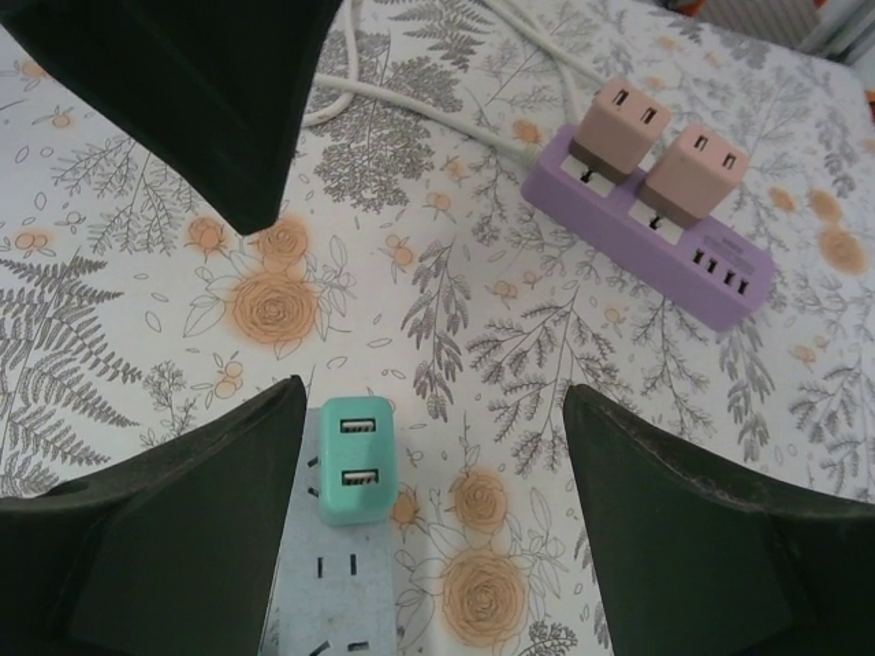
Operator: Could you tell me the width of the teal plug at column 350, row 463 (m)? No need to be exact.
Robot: 0.03 metres wide.
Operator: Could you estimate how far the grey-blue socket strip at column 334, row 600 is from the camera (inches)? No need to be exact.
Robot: Looks like 8 inches.
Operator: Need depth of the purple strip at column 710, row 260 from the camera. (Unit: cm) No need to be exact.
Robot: Estimated at 32 centimetres.
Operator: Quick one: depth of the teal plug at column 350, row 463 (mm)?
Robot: That's 184 millimetres.
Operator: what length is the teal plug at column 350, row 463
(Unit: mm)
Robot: Somewhere around 44 millimetres.
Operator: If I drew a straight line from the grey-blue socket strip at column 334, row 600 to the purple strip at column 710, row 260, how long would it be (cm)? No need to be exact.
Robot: I get 28 centimetres.
